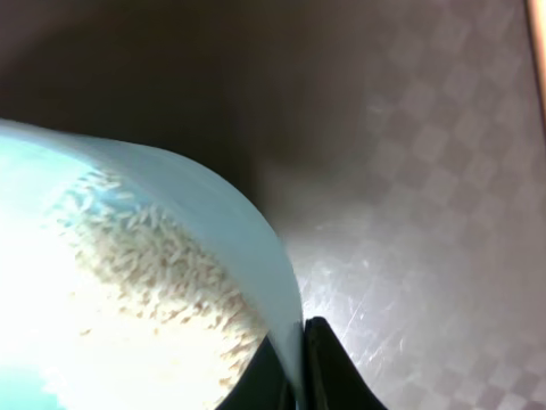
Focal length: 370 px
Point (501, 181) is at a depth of 14.4 centimetres.
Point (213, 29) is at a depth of 12.6 centimetres.
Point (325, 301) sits 15.0 centimetres from the camera.
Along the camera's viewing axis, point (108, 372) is 12.7 centimetres out.
